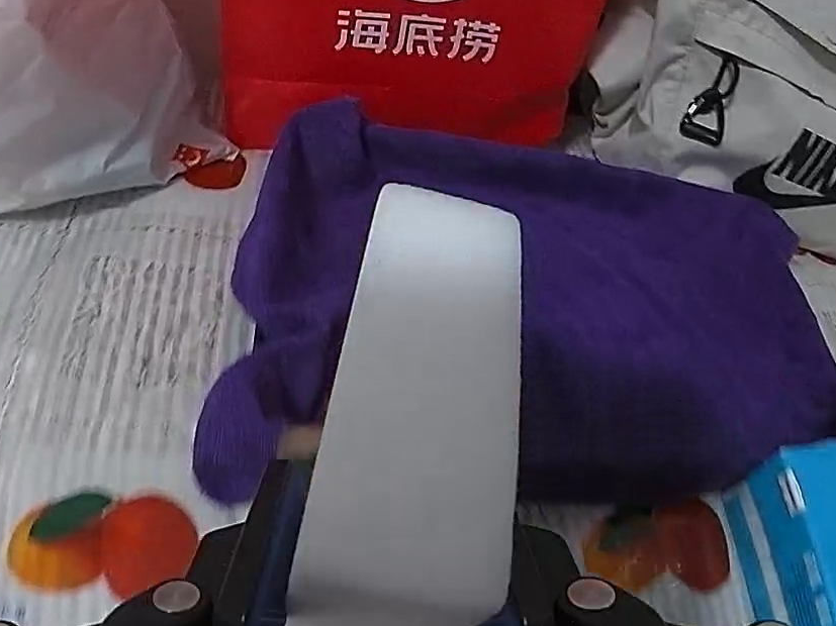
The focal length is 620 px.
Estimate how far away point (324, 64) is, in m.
0.342
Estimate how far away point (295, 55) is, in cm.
33.5
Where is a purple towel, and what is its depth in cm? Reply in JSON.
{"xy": [673, 354], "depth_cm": 32.3}
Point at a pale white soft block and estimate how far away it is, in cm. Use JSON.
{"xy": [403, 551], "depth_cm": 7.6}
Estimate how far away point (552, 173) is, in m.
0.372
